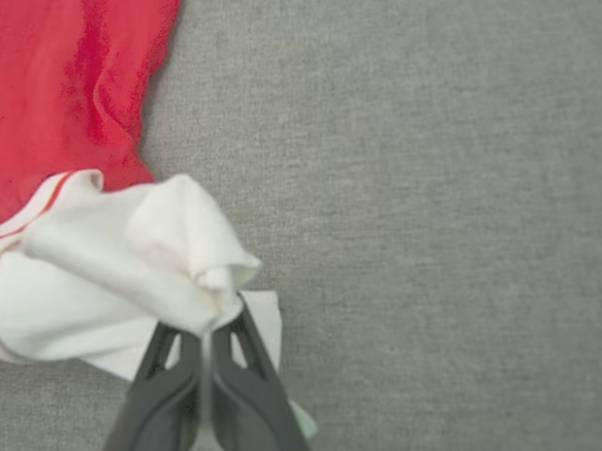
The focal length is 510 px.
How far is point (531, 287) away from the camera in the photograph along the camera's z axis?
16.7 centimetres

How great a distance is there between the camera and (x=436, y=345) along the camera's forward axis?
16.0cm

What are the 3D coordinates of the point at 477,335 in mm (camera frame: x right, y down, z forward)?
(52, 33, 161)

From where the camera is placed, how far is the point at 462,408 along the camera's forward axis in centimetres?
15.3

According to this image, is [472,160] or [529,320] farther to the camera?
[472,160]

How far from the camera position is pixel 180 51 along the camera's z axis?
0.216 metres

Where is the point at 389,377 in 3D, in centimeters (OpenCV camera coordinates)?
(2.6, 4.6, 15.6)

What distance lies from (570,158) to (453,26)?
68 millimetres

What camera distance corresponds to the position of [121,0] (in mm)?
235

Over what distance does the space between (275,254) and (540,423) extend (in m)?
0.091

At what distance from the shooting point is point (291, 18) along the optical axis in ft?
0.725

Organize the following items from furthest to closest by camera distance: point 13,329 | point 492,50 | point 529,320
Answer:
point 492,50 > point 529,320 > point 13,329

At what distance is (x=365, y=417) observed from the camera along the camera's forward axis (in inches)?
5.98

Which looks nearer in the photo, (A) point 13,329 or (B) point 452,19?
(A) point 13,329

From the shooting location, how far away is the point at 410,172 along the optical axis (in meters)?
0.185

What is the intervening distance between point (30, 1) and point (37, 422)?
0.687 feet

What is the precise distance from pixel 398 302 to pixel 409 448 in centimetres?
4.4

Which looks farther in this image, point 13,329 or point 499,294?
point 499,294

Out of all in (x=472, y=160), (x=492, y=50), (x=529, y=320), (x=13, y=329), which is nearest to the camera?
(x=13, y=329)

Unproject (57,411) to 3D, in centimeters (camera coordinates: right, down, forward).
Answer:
(-8.2, 6.3, 15.5)

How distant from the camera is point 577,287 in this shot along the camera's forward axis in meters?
0.166
